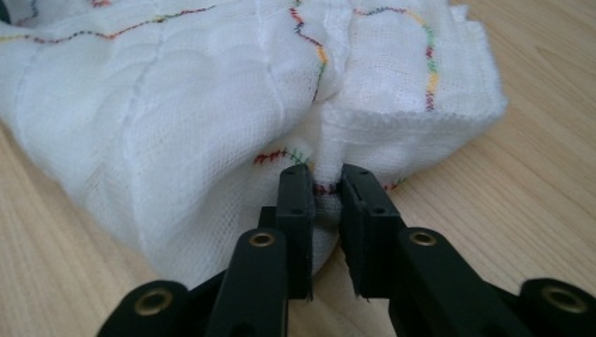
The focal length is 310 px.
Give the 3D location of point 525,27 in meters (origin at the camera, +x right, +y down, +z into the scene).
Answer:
(0.129, -0.080, 0.172)

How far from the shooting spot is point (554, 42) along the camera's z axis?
168 mm

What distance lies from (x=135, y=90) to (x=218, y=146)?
3.9 cm

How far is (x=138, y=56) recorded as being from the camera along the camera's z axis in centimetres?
11.5

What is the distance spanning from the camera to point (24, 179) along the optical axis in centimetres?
11.8

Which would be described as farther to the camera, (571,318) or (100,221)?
(100,221)

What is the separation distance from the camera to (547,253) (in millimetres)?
114

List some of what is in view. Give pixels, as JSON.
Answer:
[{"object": "cloth", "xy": [175, 114]}]

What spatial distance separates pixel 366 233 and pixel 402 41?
10.8 cm

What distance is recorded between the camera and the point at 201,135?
8.3 cm

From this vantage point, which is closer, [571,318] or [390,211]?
[571,318]

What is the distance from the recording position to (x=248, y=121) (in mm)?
86

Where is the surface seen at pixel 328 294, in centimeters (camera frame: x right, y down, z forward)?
(1.0, 4.3, 10.4)

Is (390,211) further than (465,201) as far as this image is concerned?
No

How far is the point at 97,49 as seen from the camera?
0.378 ft

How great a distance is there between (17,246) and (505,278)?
0.173 metres

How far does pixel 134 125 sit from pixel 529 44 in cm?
19.9

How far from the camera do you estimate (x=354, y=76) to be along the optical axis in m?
0.127
